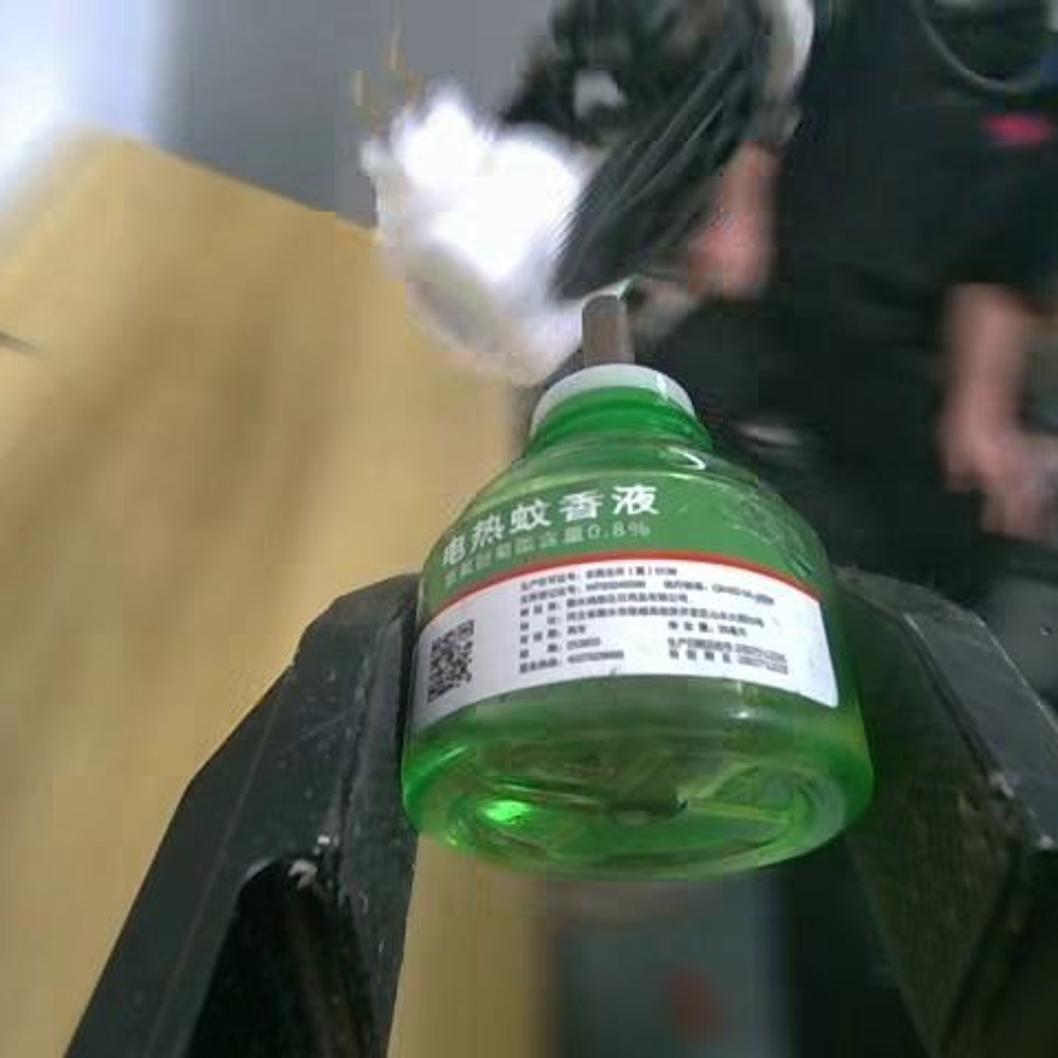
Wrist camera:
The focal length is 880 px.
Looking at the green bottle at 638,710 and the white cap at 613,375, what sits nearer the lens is the green bottle.
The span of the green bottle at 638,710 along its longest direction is 2 inches.
